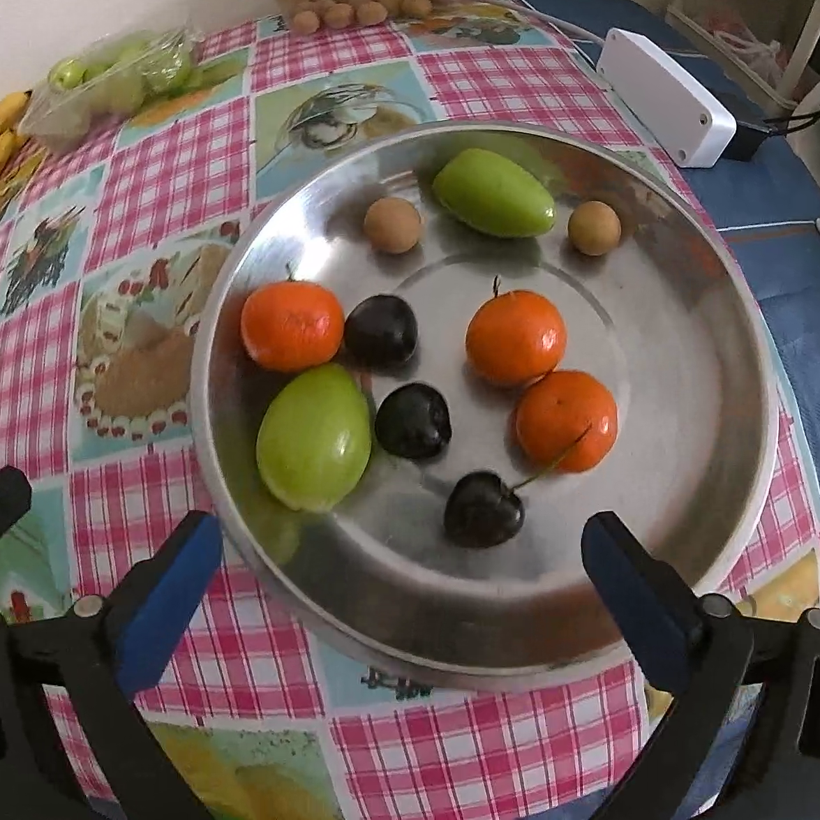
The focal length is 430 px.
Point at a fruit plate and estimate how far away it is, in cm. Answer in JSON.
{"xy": [662, 317], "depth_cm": 16.6}
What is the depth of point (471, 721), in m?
0.125
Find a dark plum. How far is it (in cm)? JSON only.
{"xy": [414, 421], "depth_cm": 14.2}
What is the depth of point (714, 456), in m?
0.138
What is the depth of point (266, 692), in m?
0.135
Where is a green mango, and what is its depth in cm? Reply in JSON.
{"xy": [488, 191], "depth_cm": 16.2}
